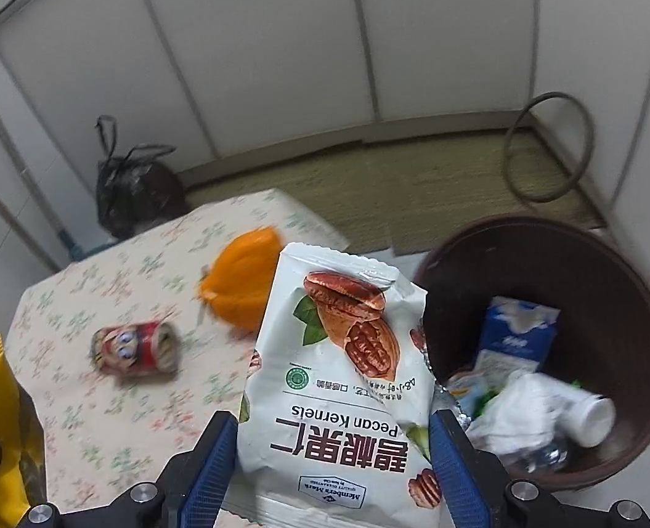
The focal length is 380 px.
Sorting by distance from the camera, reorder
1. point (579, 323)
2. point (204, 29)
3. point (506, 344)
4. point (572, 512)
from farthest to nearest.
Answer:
point (204, 29) > point (506, 344) > point (579, 323) > point (572, 512)

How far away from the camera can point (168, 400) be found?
0.325 meters

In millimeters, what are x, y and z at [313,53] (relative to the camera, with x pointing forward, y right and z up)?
(728, -26, 457)

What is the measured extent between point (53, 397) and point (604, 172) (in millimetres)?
962

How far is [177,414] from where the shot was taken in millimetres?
314

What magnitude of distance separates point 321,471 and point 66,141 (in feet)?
3.400

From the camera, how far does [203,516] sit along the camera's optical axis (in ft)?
0.229

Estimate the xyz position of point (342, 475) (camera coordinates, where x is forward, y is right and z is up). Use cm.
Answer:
(9.8, 0.5, -6.1)

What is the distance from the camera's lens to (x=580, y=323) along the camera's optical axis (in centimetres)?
37.0

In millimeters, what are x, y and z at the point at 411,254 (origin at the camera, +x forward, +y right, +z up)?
(705, 163, 20)

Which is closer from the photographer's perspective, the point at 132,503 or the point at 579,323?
the point at 132,503

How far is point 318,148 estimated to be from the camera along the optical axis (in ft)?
3.052

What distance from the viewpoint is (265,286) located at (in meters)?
0.342

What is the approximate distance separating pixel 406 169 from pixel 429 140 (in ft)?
0.463

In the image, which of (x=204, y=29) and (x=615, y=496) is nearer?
(x=615, y=496)

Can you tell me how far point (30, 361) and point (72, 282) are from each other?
0.131 metres

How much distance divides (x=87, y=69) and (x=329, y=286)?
2.932ft

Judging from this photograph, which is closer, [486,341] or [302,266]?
[302,266]

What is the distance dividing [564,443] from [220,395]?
33.5 centimetres

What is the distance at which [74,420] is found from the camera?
0.330m

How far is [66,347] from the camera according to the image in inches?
15.43

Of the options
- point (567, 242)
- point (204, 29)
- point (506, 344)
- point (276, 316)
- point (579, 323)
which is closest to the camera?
point (276, 316)

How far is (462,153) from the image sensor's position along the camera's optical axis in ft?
2.862
